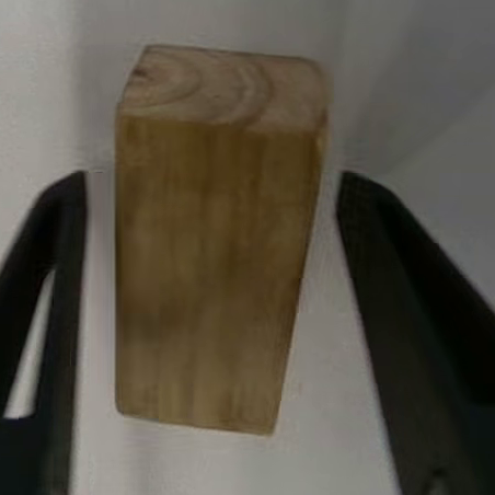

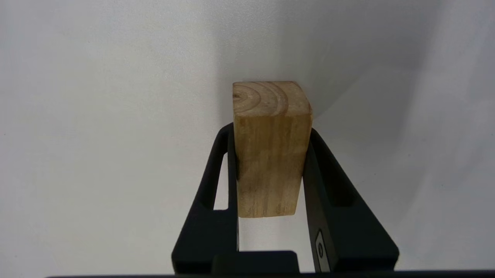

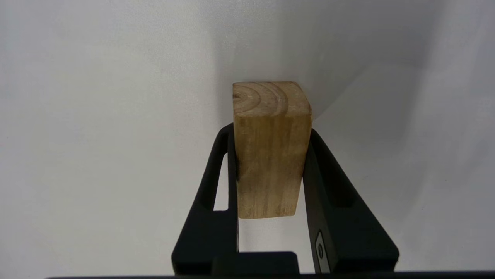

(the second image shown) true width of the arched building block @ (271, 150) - 3 cm
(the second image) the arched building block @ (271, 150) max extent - 6 cm
